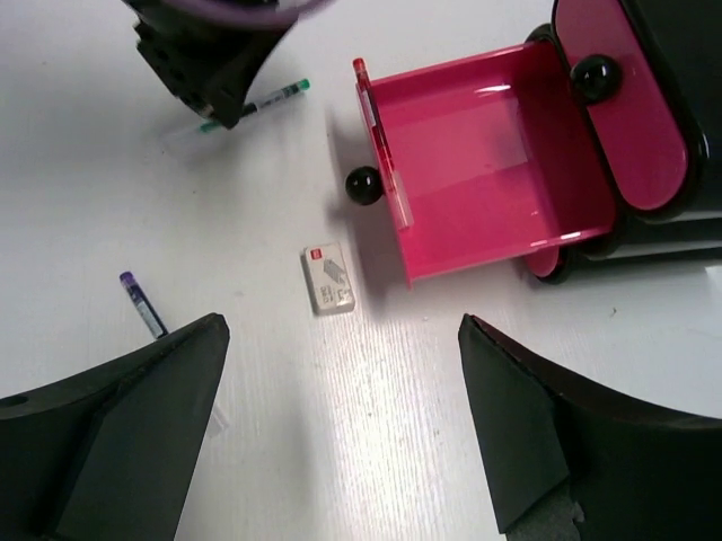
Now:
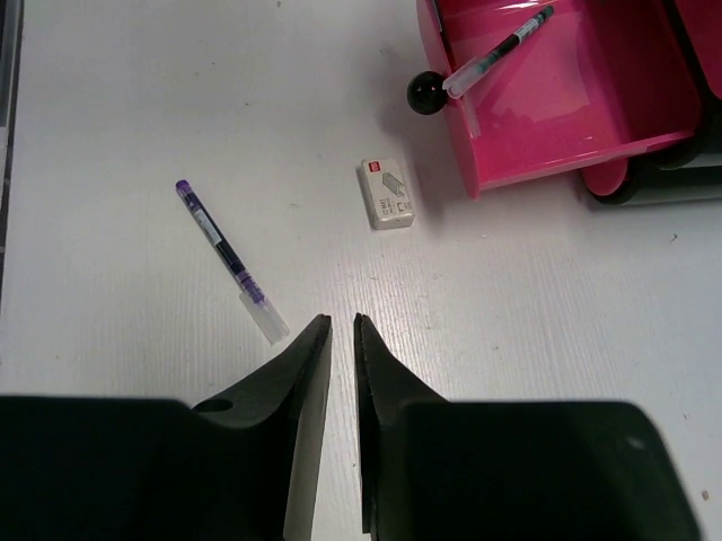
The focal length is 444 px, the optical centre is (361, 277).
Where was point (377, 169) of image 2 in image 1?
[318, 257]
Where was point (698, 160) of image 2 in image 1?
[621, 250]
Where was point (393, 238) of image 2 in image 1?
[335, 323]
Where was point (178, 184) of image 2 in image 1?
[122, 276]
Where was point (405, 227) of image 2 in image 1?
[347, 312]
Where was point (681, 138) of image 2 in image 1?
[601, 233]
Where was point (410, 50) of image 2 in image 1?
[356, 134]
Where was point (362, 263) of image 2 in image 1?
[304, 350]
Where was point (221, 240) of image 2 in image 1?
[163, 333]
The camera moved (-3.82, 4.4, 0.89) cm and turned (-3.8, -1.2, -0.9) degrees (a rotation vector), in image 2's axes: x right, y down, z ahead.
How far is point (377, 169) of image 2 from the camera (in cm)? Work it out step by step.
In image 1: (318, 257)
Lens distortion: small
Corrected for the turn = (318, 257) rotated by (3.8, 1.2, 0.9) degrees = (328, 227)
Shift in y = 227 - 169 = 58 px
Pixels from centre = 227 - 277 = -50 px
Depth = (focal length * move down - pixels from centre * move ahead) / shift = (444 * 4.4 - (-50) * 0.89) / 58 = (1953.6 - (-44.5)) / 58 = 1998.1 / 58 = 34.4 cm
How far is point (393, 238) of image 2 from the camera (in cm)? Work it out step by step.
In image 1: (335, 323)
Lens distortion: small
Corrected for the turn = (335, 323) rotated by (3.8, 1.2, 0.9) degrees = (344, 293)
Shift in y = 293 - 238 = 55 px
Pixels from centre = 293 - 277 = 16 px
Depth = (focal length * move down - pixels from centre * move ahead) / shift = (444 * 4.4 - 16 * 0.89) / 55 = (1953.6 - 14.24) / 55 = 1939.36 / 55 = 35.3 cm
